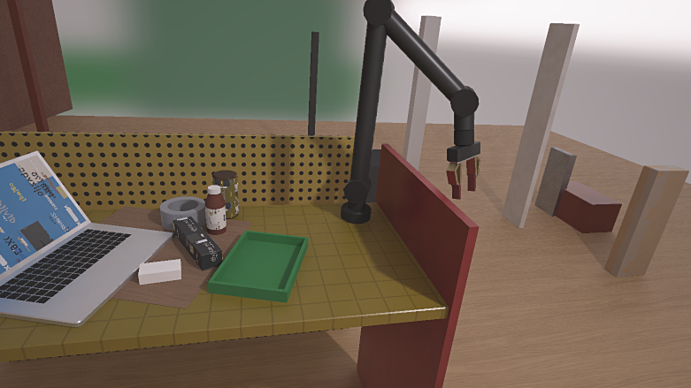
### How far away from the viewer does point column 26, row 247 sit? Use m.
Approximately 0.842 m

### How far away from the viewer does point column 363, row 179 sit? Use m.
Approximately 1.099 m

### How far away from the viewer does the laptop near column 36, row 247 sit? Use m.
Approximately 0.862 m

### How far away from the viewer does the box near column 197, row 243 sit? Use m.
Approximately 0.900 m

### How far away from the viewer does the block near column 159, row 271 sit? Use m.
Approximately 0.819 m

### How far away from the viewer does point column 664, row 296 sit? Use m.
Approximately 2.185 m

